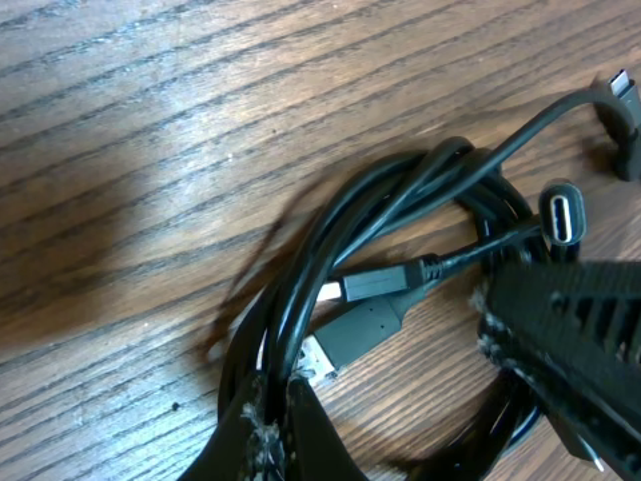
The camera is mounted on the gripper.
Which object has the greater depth, the surface at (606, 410) or the surface at (470, 385)?
A: the surface at (606, 410)
B: the surface at (470, 385)
Answer: B
Let me know the depth of the surface at (180, 350).
A: 12.7 in
B: 7.5 in
C: 4.5 in
Answer: C
Give the depth of the surface at (338, 361) relative to the camera.
A: 19.7 in
B: 10.0 in
C: 39.0 in
D: 5.0 in
Answer: D
Tell me the distance from the viewpoint to the surface at (417, 336).
A: 6.2 in
B: 3.2 in
Answer: A
I want to know how far the surface at (530, 282) is from the camera.
A: 4.8 in
B: 9.2 in
Answer: A
Guess how far the surface at (634, 255) is from the lens.
A: 4.3 in
B: 8.8 in
Answer: B
Give me the direct distance from the surface at (180, 350) to the surface at (530, 282).
A: 5.8 in
B: 3.8 in
Answer: B
